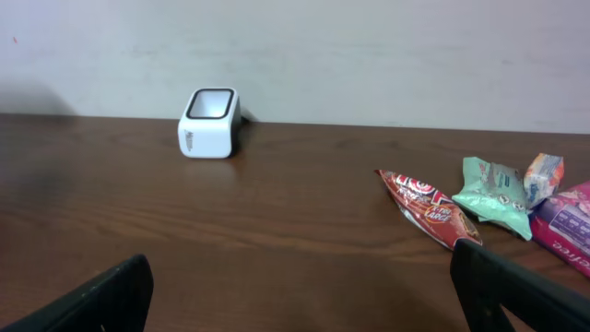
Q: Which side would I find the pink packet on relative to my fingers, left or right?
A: right
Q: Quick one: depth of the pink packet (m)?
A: 0.297
